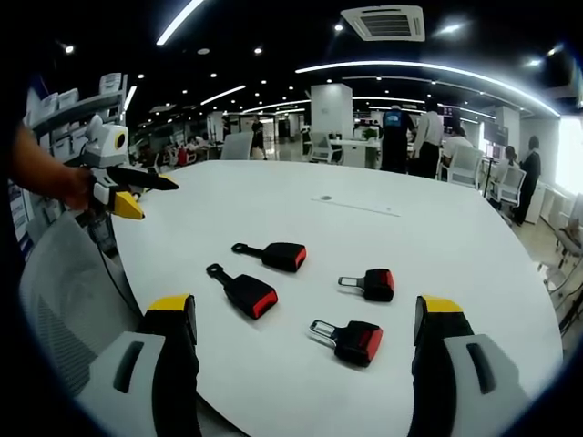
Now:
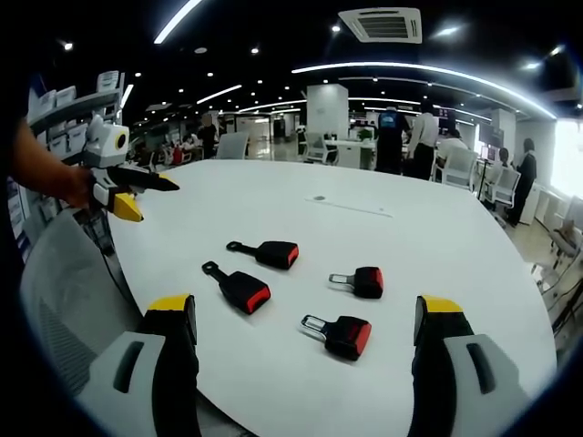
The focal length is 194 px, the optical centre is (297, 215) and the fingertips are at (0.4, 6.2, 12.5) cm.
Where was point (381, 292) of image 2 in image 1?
[392, 295]
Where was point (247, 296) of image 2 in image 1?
[253, 300]
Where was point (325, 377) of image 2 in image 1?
[332, 382]
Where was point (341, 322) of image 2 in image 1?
[351, 328]
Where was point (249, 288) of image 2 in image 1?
[255, 292]
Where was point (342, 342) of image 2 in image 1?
[353, 349]
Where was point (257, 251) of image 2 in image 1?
[263, 253]
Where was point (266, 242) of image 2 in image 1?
[273, 244]
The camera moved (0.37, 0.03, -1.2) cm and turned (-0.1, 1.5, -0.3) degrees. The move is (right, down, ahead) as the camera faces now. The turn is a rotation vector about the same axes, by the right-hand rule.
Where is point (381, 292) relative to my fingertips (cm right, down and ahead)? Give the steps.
In image 1: (392, 295)
Lens distortion: too large to triangulate
Depth by eye ≈ 25.8 cm
Right of the camera ≈ 12.8 cm
Down from the camera ≈ 11.7 cm
Offset = (right, down, depth) − fingertips = (12.8, 11.7, 25.8) − (0.4, 6.2, 12.5) = (12.4, 5.5, 13.3) cm
Would closing now pinch that exact spot? no
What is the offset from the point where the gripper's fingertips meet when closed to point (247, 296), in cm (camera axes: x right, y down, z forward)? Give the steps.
In image 1: (253, 300)
Lens distortion: small
Without the rotation = (253, 300) rotated by (0.1, -1.5, 0.3) degrees = (247, 300)
Parallax in y = 300 − 296 = 4 px, too small to triangulate
Depth by eye ≈ 24.6 cm
Right of the camera ≈ -6.9 cm
Down from the camera ≈ 11.2 cm
Offset = (right, down, depth) − fingertips = (-6.9, 11.2, 24.6) − (0.4, 6.2, 12.5) = (-7.3, 5.0, 12.1) cm
Would closing now pinch that exact spot? no
